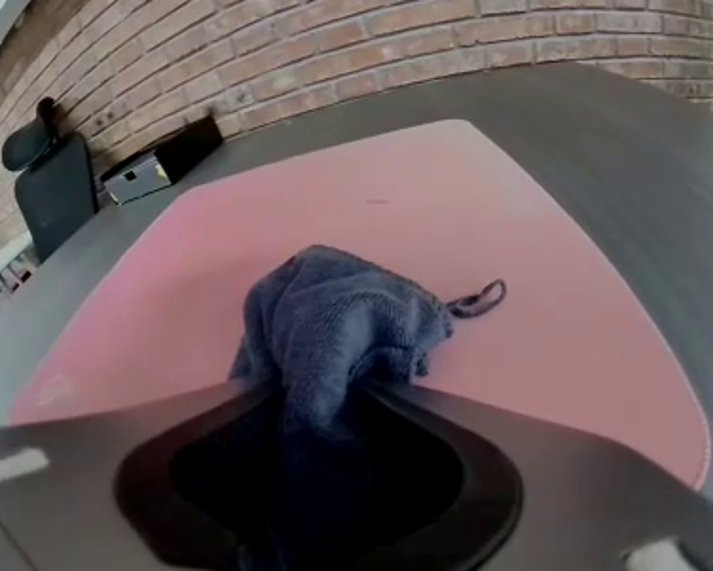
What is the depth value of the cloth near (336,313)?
103 millimetres
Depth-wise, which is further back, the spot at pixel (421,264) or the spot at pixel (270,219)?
The spot at pixel (270,219)
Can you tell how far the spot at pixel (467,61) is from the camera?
499 millimetres
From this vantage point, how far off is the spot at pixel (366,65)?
517 millimetres
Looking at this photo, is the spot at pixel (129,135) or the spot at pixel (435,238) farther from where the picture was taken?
The spot at pixel (129,135)
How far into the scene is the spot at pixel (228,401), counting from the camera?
78 millimetres
